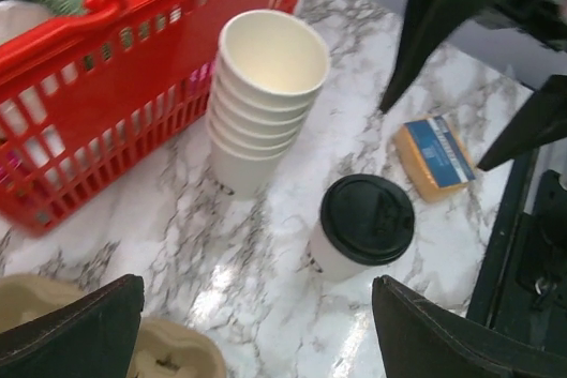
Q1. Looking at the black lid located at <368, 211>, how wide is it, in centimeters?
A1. around 8.5 centimeters

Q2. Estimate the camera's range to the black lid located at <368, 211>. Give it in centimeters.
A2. around 37.8 centimeters

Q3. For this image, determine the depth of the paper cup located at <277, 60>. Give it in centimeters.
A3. around 36.6 centimeters

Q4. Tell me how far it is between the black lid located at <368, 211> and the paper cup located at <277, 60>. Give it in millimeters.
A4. around 155 millimeters

